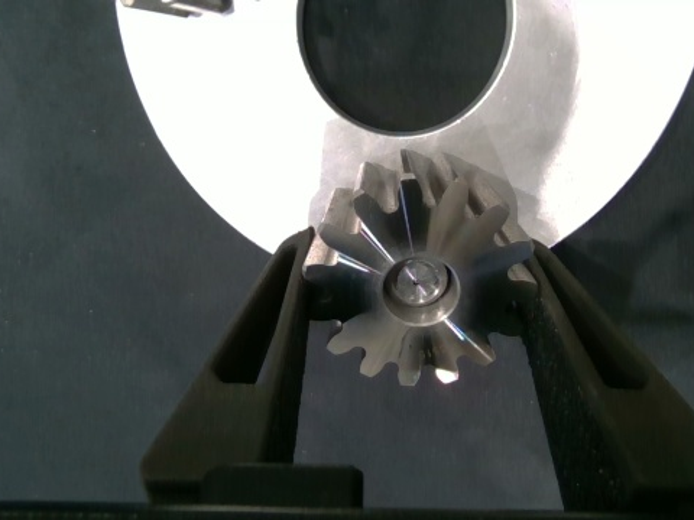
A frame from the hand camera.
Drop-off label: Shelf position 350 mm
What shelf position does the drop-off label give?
350 mm
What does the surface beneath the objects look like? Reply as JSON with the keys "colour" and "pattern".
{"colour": "dark grey", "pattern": "plain"}
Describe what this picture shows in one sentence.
A black two-fingered gripper holds a shiny metal gear near a flat silver ring-shaped disc on a dark surface.
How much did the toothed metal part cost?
The photo can't show what it cost.
Check the photo: how much farther is the plate seen at column 201, row 130 than the point seen at column 415, row 288? Reply in plain English.
The depth offset of the plate seen at column 201, row 130 relative to the point seen at column 415, row 288 is 2.2 centimetres.
Need depth of the spot at column 20, row 491 from the camera. Reply in plain English.
From the viewpoint of this photo, the spot at column 20, row 491 is 20.3 centimetres away.
